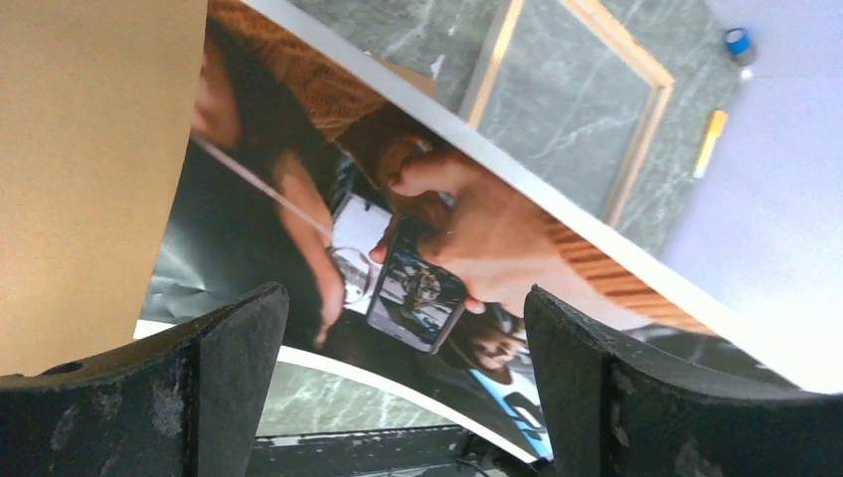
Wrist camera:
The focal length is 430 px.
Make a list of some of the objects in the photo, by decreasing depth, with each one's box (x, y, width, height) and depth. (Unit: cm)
1. wooden picture frame: [458, 0, 217, 227]; 63.4 cm
2. brown cardboard sheet: [375, 58, 61, 39]; 42.3 cm
3. brown cardboard sheet: [0, 0, 207, 375]; 29.0 cm

